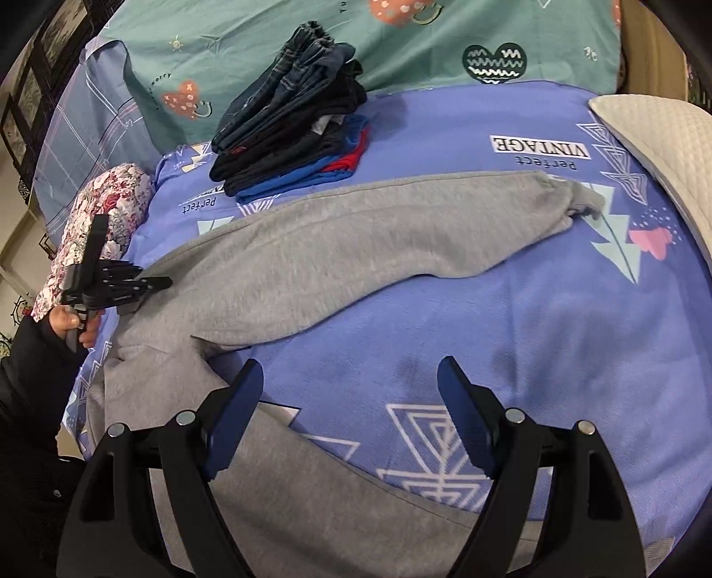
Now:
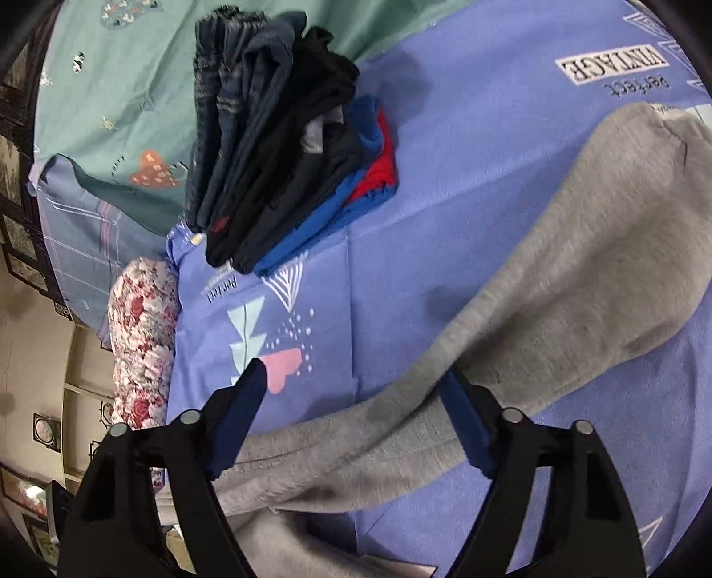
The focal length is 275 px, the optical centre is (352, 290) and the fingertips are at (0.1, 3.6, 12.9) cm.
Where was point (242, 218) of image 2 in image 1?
[253, 152]
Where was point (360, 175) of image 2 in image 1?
[335, 158]
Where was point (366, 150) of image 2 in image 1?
[346, 145]
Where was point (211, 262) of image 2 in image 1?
[211, 175]
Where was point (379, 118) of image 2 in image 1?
[363, 132]
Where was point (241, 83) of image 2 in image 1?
[302, 77]
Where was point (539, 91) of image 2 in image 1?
[469, 147]
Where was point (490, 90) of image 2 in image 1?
[439, 138]
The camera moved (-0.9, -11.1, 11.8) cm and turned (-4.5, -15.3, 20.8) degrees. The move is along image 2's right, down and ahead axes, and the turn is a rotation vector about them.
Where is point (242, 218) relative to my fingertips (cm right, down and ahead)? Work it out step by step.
Match in image 1: (253, 152)
Lens distortion: too large to triangulate
Depth ≈ 25.6 cm
Right of the camera ≈ -11.1 cm
Down from the camera ≈ -7.3 cm
From the fingertips = (right, down, depth) − fingertips = (-11.1, -7.3, 25.6) − (0.1, 3.6, 12.9) = (-11.2, -10.9, 12.7) cm
Between the fingers? no
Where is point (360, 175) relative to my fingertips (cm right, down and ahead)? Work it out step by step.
Match in image 1: (335, 158)
Lens distortion: too large to triangulate
Depth ≈ 23.9 cm
Right of the camera ≈ 0.8 cm
Down from the camera ≈ -10.6 cm
From the fingertips = (right, down, depth) − fingertips = (0.8, -10.6, 23.9) − (0.1, 3.6, 12.9) = (0.7, -14.2, 11.0) cm
Between the fingers? no
